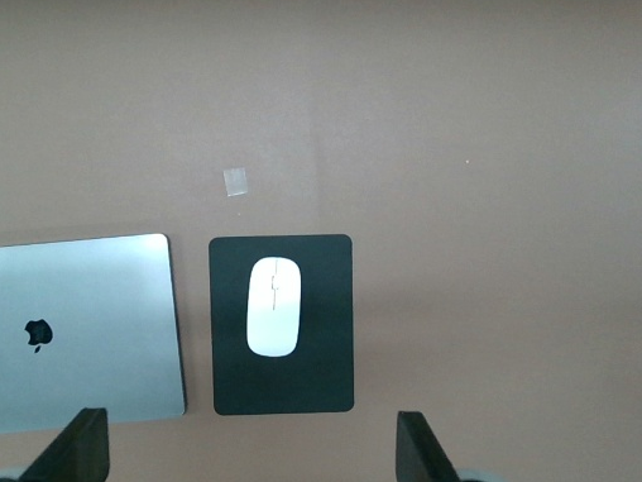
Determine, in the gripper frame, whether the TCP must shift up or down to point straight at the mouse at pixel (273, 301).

For pointing at the mouse at pixel (273, 301), the required vertical shift in the gripper frame is down.

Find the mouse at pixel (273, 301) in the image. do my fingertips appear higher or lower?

In the image, the fingertips appear lower than the mouse at pixel (273, 301).

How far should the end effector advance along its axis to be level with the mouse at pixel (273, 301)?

The fingertips would draw level with the mouse at pixel (273, 301) after a forward move of 14.7 inches.

